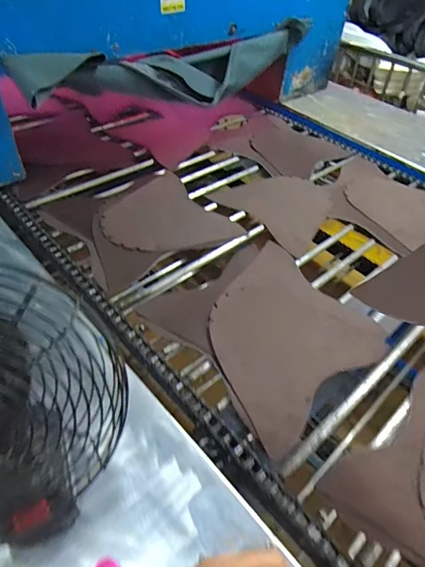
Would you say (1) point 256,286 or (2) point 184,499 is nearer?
(2) point 184,499

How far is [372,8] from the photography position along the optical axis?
5.065 ft

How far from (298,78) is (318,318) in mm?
878

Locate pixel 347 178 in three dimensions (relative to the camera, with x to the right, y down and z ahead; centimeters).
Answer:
(33.0, -25.6, 94.3)

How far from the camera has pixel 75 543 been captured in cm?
38.9

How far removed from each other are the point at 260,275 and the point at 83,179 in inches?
18.56

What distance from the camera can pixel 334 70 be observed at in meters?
1.666

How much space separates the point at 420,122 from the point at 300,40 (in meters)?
0.435

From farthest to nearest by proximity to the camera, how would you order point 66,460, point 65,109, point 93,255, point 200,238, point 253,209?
point 65,109 > point 253,209 > point 200,238 > point 93,255 > point 66,460

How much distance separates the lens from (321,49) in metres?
1.171

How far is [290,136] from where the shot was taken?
108.3cm

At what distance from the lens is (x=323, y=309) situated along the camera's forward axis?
63.7 centimetres

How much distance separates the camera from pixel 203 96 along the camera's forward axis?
85.5cm

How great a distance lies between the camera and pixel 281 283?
0.678 meters

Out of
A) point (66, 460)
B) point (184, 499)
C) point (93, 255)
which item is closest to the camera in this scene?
point (66, 460)

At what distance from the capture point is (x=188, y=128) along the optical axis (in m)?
1.070

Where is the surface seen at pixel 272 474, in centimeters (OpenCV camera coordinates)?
(7.2, 22.9, 46.4)

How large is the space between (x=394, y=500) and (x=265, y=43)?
39.49 inches

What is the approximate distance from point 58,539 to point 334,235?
0.676 m

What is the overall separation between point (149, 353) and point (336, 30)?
1.135 meters

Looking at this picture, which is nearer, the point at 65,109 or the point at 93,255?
the point at 93,255

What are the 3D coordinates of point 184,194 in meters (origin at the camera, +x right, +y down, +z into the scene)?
(-0.062, -0.194, 0.841)

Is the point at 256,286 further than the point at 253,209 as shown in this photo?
No
